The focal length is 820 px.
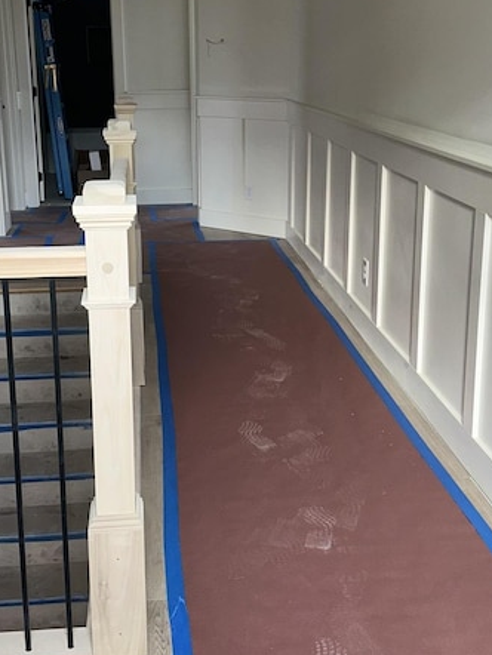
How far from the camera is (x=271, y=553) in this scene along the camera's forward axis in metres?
2.49

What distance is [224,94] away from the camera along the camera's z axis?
20.7ft

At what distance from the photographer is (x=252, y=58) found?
6.13 m

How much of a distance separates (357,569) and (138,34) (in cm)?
606

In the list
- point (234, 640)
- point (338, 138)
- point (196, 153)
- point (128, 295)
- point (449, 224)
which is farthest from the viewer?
point (196, 153)

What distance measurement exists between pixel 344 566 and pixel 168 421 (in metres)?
1.09

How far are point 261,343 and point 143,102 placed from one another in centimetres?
414

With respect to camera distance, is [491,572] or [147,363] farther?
[147,363]

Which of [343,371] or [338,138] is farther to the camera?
[338,138]

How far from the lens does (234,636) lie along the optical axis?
7.03 ft

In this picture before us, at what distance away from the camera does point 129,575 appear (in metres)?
1.95

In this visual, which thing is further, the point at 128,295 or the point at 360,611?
the point at 360,611

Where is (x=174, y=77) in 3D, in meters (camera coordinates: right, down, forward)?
(-0.67, -2.32, 7.43)

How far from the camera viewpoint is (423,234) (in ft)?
10.4

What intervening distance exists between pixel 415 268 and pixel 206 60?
12.1ft

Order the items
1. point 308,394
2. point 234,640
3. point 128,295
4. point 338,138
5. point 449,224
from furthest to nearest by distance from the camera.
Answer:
point 338,138 > point 308,394 > point 449,224 > point 234,640 > point 128,295

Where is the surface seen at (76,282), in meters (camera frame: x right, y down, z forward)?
(-1.03, -0.28, 4.92)

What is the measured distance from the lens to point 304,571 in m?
2.41

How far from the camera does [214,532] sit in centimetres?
258

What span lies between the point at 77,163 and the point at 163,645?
8638mm

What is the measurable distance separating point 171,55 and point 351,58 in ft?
11.6

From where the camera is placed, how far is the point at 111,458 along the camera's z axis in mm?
1878

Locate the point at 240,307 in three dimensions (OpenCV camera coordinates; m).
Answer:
(-0.03, -0.12, 4.64)
